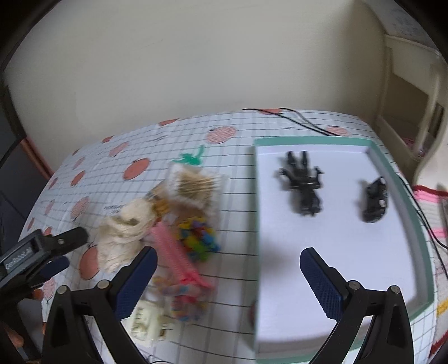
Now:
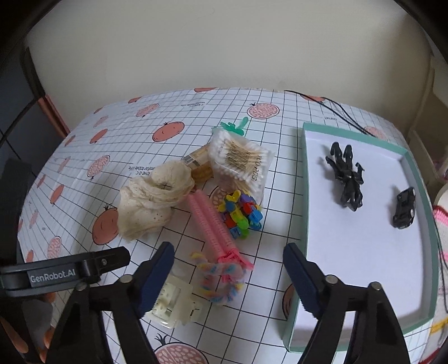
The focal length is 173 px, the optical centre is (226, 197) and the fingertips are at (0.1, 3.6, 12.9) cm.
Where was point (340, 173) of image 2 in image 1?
[294, 182]
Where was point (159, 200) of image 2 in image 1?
[126, 235]
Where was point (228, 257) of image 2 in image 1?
[188, 279]
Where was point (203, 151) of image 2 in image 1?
[163, 185]
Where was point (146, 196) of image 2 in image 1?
[116, 233]
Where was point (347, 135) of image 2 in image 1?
[303, 141]
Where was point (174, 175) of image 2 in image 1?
[138, 211]
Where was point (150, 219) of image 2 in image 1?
[122, 252]
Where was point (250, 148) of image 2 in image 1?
[202, 176]
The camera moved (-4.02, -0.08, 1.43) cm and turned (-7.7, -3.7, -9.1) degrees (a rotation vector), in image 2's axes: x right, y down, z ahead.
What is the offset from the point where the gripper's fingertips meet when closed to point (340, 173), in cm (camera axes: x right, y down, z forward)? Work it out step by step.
In image 1: (294, 182)
Lens distortion: too large to triangulate
Depth ~ 18.1 cm
Right of the camera ~ 14.4 cm
Down from the camera ~ -3.0 cm
Offset = (right, down, depth) - fingertips = (14.4, -3.0, 18.1) - (0.1, 3.6, 12.9) = (14.3, -6.6, 5.2) cm
Between the fingers? no
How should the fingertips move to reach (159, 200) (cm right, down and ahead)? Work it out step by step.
In image 1: (126, 235)
Lens distortion: too large to triangulate
Depth ~ 17.9 cm
Right of the camera ~ -7.3 cm
Down from the camera ~ 0.4 cm
Offset = (right, down, depth) - fingertips = (-7.3, 0.4, 17.9) - (0.1, 3.6, 12.9) = (-7.4, -3.2, 5.0) cm
Between the fingers? no
